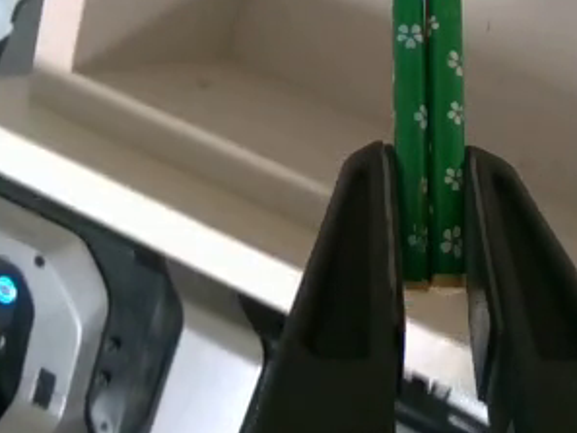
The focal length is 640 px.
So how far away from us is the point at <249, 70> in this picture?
37.2 centimeters.
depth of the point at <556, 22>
30.5 centimeters.
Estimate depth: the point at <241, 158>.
25.1 centimeters.
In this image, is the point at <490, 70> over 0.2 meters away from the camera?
Yes.
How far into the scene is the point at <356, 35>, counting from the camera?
34.8 centimeters.
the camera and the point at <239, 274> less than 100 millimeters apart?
No.
